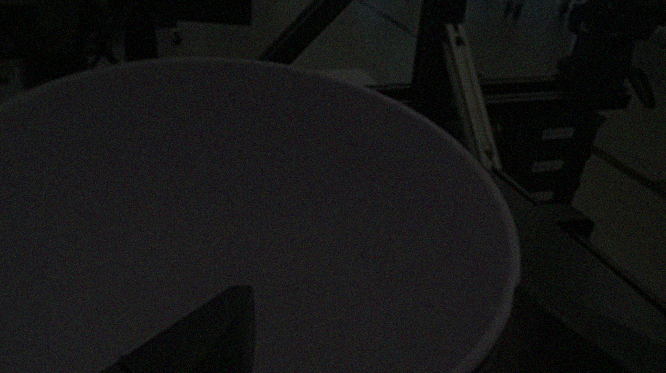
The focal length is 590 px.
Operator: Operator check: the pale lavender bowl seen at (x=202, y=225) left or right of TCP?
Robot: left
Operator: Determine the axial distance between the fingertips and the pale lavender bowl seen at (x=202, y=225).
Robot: approximately 10.1 cm
